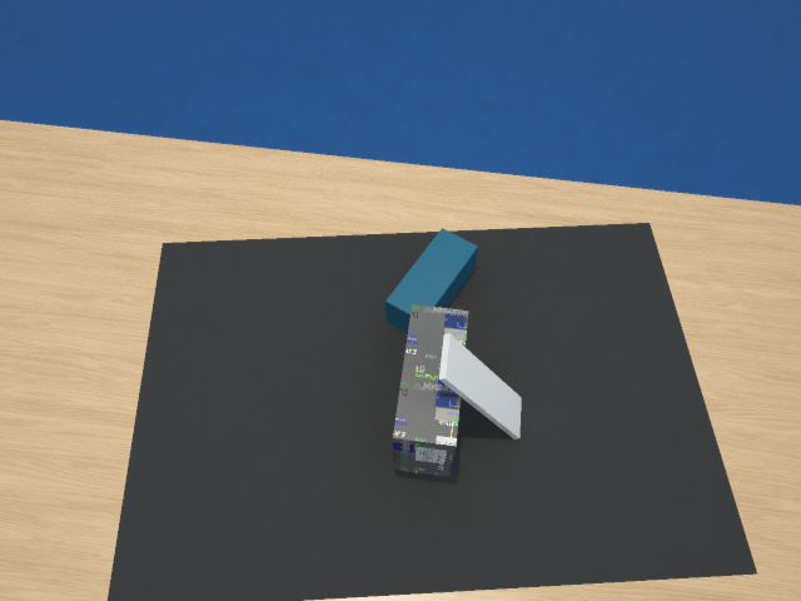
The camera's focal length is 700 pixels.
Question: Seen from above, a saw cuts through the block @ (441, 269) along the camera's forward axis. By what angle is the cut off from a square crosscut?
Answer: 57 degrees

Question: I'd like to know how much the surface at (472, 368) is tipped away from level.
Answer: 55 degrees

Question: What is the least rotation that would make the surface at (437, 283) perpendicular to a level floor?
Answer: 90 degrees

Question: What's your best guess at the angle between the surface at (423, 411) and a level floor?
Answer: 0 degrees

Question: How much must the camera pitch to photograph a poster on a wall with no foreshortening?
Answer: 58 degrees

